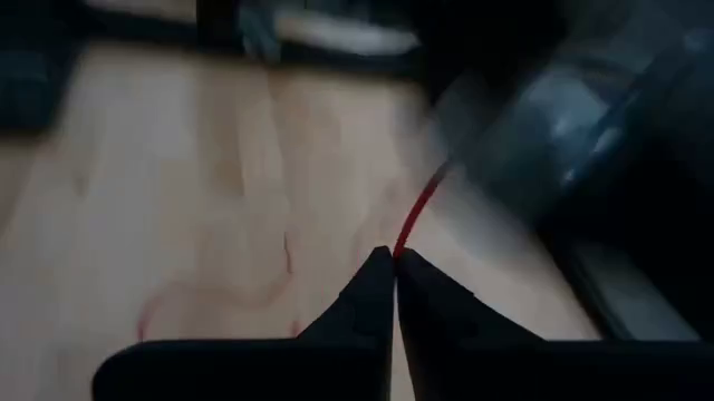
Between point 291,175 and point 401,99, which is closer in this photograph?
point 291,175

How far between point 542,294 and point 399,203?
0.180m

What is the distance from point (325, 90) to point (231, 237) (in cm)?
27.5

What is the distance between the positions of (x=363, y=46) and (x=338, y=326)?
1.981 feet

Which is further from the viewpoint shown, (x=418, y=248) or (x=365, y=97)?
(x=365, y=97)

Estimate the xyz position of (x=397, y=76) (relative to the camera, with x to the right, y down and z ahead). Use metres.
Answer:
(0.063, -0.211, 0.602)

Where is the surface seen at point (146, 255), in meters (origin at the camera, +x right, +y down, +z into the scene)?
(-0.166, 0.041, 0.279)

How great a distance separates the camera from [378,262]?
0.094m

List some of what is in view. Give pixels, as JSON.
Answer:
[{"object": "thin red wire", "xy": [415, 212]}]

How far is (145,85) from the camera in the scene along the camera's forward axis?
15.72 inches

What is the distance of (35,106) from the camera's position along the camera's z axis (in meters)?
0.317

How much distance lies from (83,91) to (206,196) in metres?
0.180

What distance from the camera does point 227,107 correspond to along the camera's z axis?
420 millimetres

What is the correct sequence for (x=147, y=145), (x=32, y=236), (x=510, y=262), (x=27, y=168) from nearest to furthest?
(x=32, y=236) → (x=27, y=168) → (x=147, y=145) → (x=510, y=262)

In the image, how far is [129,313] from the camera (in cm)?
24.9

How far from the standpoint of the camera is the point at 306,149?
1.361 ft

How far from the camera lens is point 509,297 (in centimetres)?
36.7

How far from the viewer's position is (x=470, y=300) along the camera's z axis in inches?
2.80
